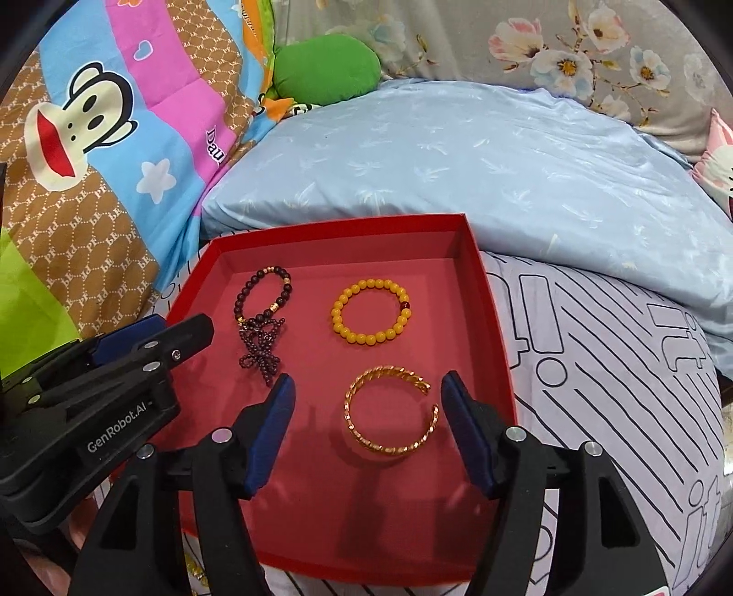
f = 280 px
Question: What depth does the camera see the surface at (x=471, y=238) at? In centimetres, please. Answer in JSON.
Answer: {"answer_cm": 20}

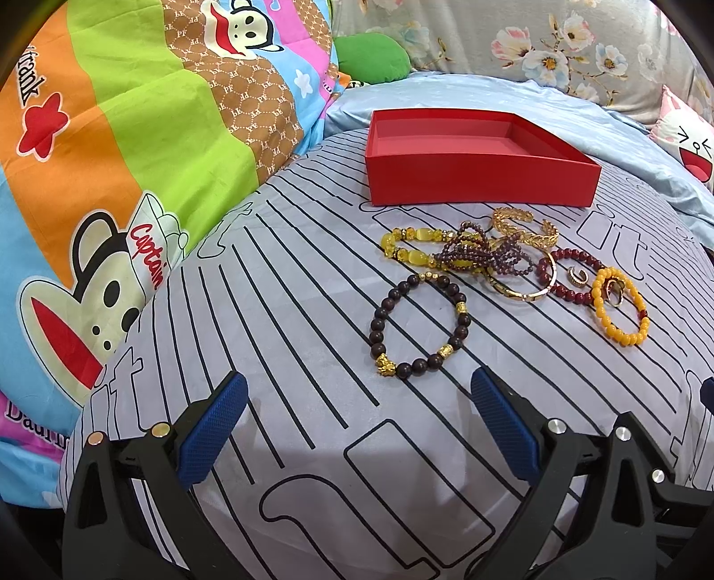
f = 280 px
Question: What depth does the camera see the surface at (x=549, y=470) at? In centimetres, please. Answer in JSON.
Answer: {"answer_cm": 4}

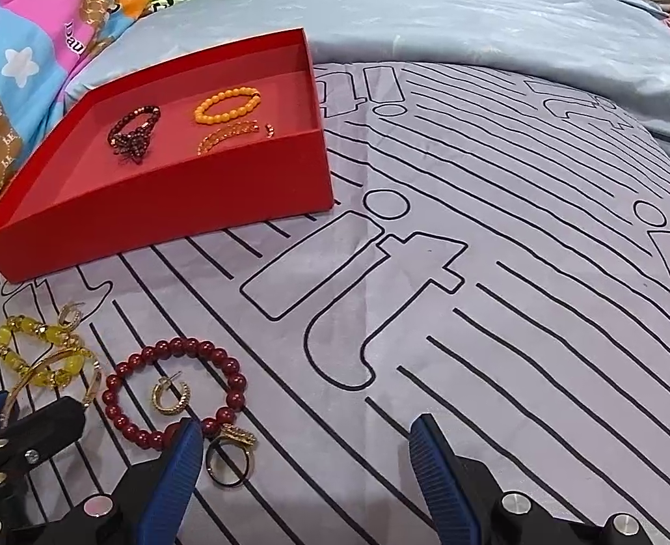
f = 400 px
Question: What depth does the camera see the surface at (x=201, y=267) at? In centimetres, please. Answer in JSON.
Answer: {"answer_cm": 21}

